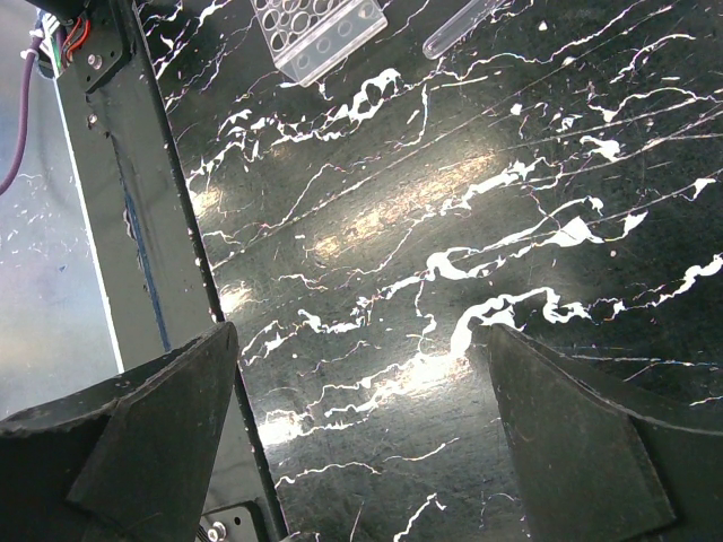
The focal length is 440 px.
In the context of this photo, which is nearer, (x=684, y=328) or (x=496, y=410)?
(x=684, y=328)

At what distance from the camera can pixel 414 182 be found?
0.933ft

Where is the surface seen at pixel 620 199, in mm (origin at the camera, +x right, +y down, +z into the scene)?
(134, -40, 232)

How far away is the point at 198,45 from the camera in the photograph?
0.380m

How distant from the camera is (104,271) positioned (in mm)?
418

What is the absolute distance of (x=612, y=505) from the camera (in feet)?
0.242

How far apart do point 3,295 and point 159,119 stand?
0.301 meters

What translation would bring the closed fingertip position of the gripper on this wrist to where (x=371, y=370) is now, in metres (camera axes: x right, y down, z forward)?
(0.005, 0.043, 0.143)

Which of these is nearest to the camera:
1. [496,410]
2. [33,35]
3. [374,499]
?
[496,410]

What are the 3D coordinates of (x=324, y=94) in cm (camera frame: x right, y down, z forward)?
(-3.0, -13.1, 31.8)

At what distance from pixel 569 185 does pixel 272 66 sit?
238 millimetres

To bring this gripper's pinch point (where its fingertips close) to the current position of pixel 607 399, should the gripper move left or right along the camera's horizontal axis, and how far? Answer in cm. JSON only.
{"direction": "right", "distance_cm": 4.7}

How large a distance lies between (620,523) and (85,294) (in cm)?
47.9

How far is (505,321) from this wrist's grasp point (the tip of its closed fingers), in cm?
13.5

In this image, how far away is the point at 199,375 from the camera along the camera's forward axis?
0.114 metres

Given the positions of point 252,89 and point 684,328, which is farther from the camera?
point 252,89

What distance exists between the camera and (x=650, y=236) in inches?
8.85

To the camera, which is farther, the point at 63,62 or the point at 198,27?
the point at 63,62

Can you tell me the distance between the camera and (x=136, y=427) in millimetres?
83

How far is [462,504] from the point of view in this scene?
0.859 feet

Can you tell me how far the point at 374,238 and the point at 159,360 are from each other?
0.201 m

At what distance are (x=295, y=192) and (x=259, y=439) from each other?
0.617ft

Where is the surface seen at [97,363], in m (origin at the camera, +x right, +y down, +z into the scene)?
(-0.256, 0.083, 0.418)

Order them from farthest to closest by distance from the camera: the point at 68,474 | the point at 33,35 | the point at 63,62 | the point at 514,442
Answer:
1. the point at 33,35
2. the point at 63,62
3. the point at 514,442
4. the point at 68,474

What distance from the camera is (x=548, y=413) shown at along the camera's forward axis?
0.100 m

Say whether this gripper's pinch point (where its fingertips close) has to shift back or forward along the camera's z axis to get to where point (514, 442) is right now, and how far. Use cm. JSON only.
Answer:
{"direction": "back", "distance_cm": 2.5}

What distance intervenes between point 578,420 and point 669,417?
17 millimetres
